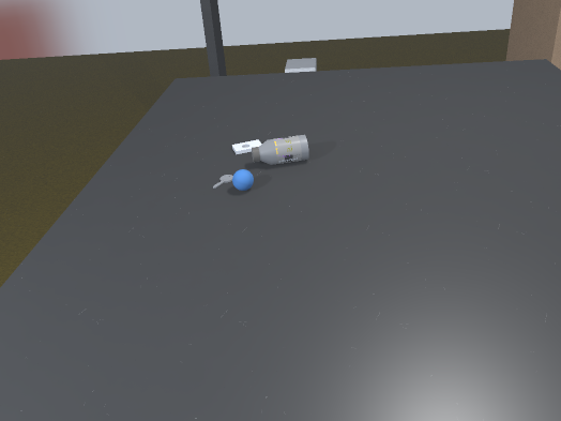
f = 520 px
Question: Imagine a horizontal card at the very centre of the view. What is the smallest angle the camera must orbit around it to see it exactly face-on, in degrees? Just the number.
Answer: 58

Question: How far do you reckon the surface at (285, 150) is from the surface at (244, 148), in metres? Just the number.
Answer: 0.125

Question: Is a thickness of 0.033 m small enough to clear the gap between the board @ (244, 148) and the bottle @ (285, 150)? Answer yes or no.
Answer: yes

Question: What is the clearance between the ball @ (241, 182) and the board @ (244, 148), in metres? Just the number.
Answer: 0.139

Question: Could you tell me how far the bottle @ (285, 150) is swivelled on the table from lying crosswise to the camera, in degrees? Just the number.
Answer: 11

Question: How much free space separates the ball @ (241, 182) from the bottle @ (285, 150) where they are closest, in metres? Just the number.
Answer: 0.062

